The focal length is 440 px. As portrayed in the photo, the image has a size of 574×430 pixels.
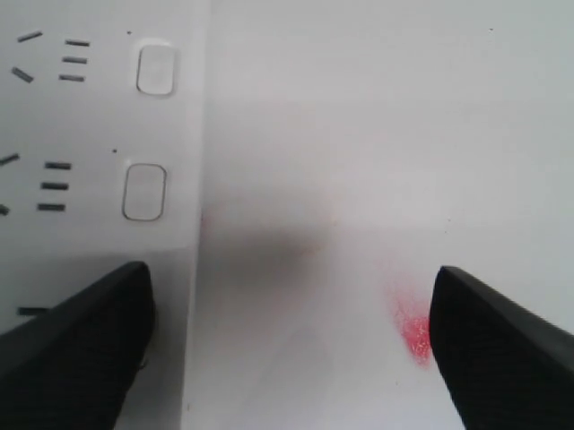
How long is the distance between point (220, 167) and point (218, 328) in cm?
5.7

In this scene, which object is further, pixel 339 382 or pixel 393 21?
pixel 393 21

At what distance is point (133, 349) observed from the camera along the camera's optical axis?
4.30 inches

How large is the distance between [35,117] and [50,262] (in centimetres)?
4.3

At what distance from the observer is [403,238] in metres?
0.17

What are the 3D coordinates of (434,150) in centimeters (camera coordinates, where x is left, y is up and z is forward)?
(-6.1, 1.9, 18.2)

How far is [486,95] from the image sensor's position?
19.2cm

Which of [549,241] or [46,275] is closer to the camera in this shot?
[46,275]

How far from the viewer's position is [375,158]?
6.93 inches

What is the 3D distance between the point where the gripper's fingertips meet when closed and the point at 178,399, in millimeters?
40

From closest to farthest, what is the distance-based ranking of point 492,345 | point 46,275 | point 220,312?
point 492,345
point 46,275
point 220,312

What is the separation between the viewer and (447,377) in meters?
0.11

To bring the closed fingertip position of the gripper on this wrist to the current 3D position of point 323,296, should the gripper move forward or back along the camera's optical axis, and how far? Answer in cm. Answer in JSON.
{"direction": "forward", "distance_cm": 4.0}

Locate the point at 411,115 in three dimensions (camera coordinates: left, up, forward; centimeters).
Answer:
(-5.2, 3.3, 18.3)

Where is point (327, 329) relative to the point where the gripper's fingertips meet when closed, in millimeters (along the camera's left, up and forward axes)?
(-13, -14, 37)

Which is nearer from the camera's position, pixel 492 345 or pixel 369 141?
pixel 492 345

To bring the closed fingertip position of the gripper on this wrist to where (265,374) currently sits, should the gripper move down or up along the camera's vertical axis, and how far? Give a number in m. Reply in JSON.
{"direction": "down", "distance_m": 0.027}

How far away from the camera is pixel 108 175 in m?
0.13

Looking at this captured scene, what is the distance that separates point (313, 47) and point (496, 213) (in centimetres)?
10.1

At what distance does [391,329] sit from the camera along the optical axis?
6.36 inches

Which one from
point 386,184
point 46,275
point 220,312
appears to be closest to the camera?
point 46,275

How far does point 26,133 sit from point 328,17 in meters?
0.12

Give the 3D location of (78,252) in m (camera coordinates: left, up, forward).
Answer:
(0.059, -0.016, 0.126)

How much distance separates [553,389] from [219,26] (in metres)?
0.16

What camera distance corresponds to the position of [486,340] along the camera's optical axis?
0.09m

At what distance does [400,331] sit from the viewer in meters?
0.16

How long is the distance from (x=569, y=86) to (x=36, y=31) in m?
0.21
